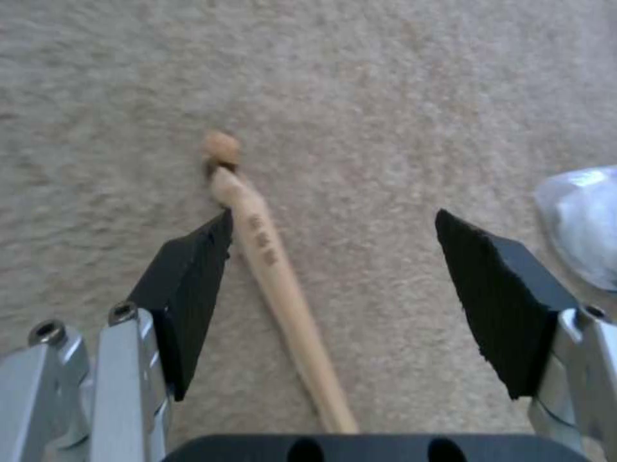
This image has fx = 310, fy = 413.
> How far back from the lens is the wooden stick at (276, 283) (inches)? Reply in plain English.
Around 5.9 inches.
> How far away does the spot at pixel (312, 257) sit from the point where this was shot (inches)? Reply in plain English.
6.9 inches, roughly.
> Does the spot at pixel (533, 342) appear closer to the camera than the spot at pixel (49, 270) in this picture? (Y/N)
Y
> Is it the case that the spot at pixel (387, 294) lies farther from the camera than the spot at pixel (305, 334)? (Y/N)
Y
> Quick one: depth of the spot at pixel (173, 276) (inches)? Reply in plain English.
The camera is 3.6 inches from the spot at pixel (173, 276).
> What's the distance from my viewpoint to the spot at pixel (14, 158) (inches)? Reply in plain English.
It's 5.1 inches away.
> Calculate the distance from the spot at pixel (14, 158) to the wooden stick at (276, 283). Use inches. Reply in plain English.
Straight line: 4.7 inches.
